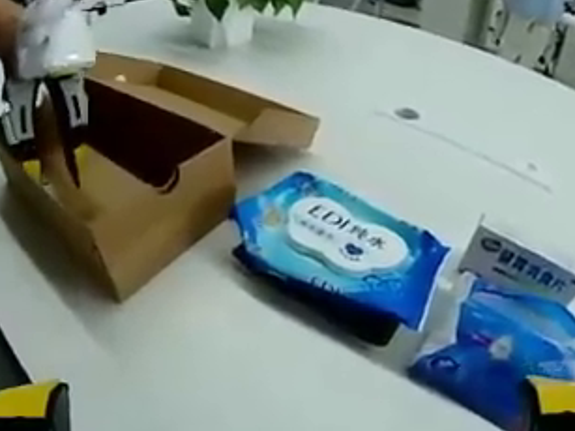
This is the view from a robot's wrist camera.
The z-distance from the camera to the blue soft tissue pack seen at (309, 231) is thirty-three centimetres.
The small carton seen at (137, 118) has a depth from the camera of forty-two centimetres.
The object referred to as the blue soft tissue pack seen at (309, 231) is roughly seventeen centimetres long.
